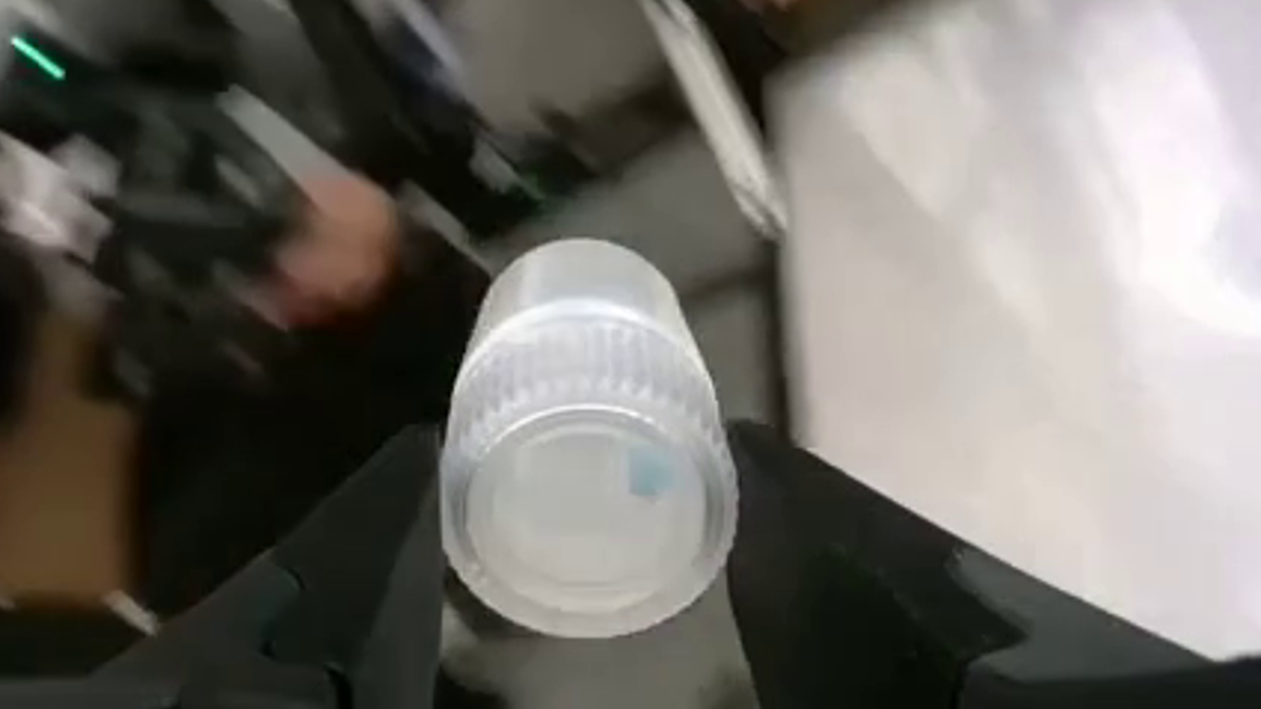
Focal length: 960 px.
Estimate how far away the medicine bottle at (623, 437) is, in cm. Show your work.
Actual size ≈ 3.0 cm
Edges: (446, 437), (728, 437)
Size in the image = 728 - 446 = 282 px
Distance = focal length · actual size / size in the image = 960 · 3.0 / 282 = 10.2 cm
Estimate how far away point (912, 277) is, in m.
0.523
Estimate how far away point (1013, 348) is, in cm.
45.6
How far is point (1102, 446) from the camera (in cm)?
40.4
